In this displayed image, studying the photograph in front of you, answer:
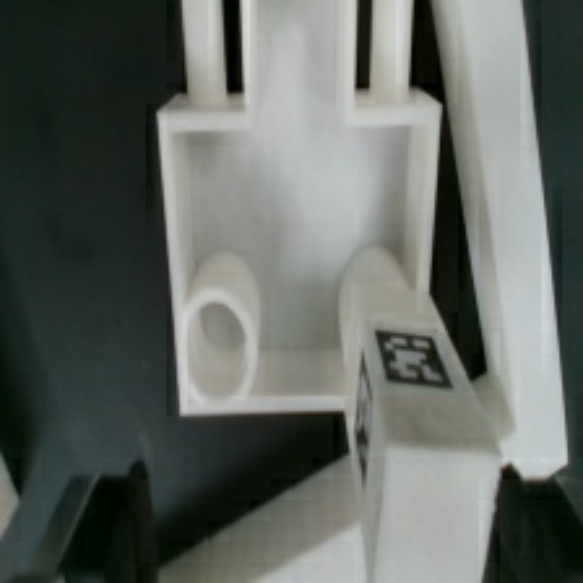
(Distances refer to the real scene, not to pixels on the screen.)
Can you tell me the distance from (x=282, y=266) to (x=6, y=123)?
0.122 m

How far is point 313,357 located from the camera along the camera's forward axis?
7.54 inches

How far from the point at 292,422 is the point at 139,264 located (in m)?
0.085

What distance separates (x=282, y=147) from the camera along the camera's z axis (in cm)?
17.6

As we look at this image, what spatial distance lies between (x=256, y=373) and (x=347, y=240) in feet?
0.174

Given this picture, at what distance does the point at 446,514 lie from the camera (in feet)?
0.361

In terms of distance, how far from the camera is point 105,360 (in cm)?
19.7

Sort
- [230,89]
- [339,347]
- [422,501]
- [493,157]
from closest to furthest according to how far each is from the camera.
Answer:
[422,501] < [493,157] < [230,89] < [339,347]

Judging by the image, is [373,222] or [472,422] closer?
[472,422]

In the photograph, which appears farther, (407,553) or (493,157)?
(493,157)

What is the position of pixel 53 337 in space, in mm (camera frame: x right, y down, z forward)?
(-114, 13, 195)

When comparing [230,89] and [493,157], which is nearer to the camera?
[493,157]

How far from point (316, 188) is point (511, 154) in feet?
0.248

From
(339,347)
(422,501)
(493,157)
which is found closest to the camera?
(422,501)

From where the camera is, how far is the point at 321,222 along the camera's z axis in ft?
0.601

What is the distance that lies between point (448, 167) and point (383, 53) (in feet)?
0.150

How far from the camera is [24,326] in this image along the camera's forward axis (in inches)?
7.61

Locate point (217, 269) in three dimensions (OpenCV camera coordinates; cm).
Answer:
(-3.3, -0.4, 17.3)

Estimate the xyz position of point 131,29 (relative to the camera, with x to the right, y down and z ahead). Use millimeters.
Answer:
(-66, -58, 167)

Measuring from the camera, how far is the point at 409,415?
0.115m

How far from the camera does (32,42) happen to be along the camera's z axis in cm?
16.7

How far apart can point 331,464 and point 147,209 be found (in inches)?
4.46

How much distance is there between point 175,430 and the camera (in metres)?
0.206
